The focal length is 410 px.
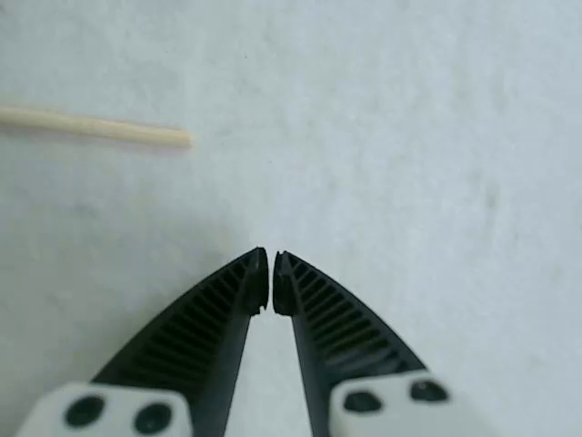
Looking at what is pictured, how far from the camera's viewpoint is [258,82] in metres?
0.18

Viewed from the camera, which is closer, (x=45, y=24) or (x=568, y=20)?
(x=45, y=24)

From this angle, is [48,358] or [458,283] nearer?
[48,358]

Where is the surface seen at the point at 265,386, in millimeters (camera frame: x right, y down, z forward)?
(-9, 80, 192)

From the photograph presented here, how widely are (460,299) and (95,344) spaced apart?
0.610ft

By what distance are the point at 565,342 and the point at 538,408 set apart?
4.5cm

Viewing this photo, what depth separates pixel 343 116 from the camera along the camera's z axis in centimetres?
19.8

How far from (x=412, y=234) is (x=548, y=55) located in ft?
0.43

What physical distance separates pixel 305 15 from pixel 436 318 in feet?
0.55

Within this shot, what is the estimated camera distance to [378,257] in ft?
0.69

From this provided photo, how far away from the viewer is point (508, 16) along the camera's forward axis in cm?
22.5

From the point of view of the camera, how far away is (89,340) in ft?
0.54

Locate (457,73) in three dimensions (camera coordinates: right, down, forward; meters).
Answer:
(0.091, -0.073, 0.219)

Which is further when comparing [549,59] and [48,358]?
[549,59]

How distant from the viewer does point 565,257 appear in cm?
25.9

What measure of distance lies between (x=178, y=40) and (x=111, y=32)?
0.99 inches

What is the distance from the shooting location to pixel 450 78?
0.22 meters

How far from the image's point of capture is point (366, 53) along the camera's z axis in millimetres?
199

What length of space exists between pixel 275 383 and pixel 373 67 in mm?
158

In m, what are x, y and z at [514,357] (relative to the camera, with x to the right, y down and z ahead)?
(0.138, 0.088, 0.251)

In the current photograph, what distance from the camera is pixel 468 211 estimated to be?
0.23 m
